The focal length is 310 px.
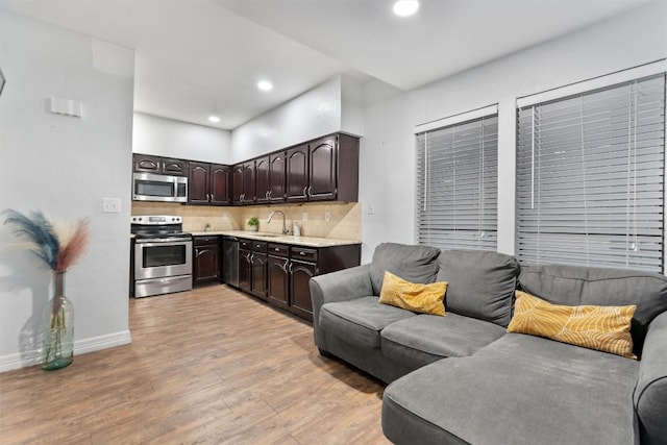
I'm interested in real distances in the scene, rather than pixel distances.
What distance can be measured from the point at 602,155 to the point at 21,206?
4215 millimetres

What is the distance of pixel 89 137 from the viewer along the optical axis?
2605mm

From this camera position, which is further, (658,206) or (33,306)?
(33,306)

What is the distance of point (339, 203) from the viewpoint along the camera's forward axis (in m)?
3.93

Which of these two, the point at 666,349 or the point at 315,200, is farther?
the point at 315,200

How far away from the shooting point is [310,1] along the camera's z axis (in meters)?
1.91

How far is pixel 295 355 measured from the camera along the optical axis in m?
2.56

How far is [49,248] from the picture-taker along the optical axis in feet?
7.64

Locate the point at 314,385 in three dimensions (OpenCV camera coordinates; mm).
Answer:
(-132, 1115, 2123)

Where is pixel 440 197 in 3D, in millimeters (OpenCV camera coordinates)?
(1038, -243, 3008)

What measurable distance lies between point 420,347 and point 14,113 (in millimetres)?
3311

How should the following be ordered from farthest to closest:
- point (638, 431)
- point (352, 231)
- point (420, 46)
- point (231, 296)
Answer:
point (231, 296), point (352, 231), point (420, 46), point (638, 431)

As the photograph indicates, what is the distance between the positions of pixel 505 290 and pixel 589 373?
76 centimetres

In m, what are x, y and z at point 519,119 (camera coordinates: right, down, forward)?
(1.49, -0.83, 2.49)

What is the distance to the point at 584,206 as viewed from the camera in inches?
86.4

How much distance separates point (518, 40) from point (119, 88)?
3.29m

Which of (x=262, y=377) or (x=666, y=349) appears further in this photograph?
(x=262, y=377)

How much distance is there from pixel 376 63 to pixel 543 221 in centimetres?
184

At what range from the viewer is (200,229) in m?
5.56

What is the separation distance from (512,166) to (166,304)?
163 inches

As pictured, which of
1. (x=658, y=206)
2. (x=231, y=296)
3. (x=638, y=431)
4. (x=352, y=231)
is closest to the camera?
(x=638, y=431)

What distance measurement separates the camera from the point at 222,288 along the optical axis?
493 cm

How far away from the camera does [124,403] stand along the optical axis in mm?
1886
